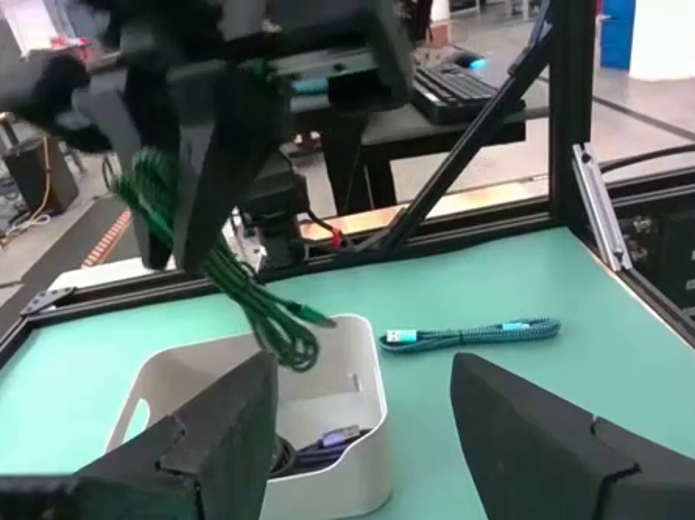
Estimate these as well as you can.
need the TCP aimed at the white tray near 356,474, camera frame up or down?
down
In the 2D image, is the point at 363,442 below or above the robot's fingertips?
below
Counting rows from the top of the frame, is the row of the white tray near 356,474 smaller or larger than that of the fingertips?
larger
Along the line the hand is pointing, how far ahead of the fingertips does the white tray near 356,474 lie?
185 mm
